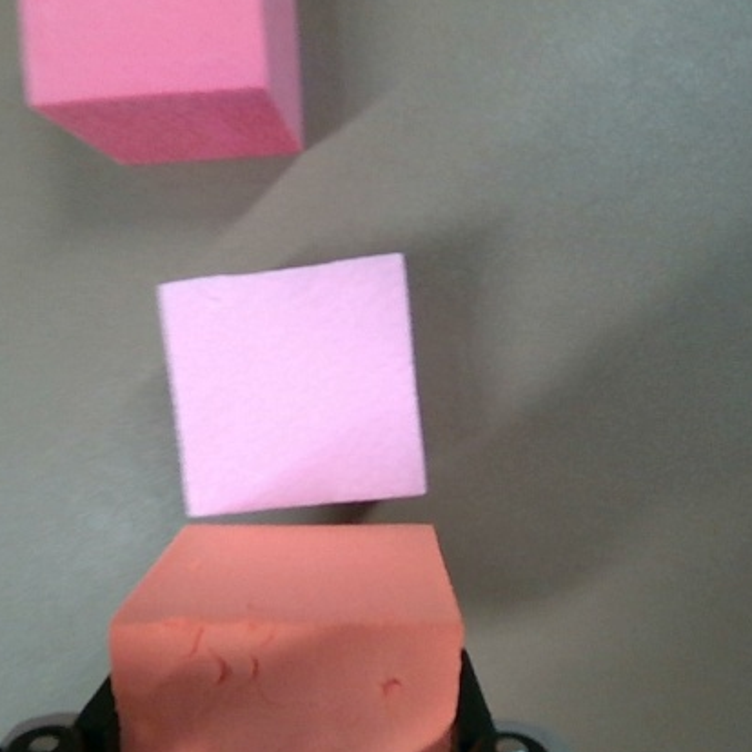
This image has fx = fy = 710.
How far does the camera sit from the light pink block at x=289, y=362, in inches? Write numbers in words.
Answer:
Seven inches
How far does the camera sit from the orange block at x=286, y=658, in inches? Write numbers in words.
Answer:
Five inches
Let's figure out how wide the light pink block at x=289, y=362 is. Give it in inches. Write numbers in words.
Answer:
Two inches
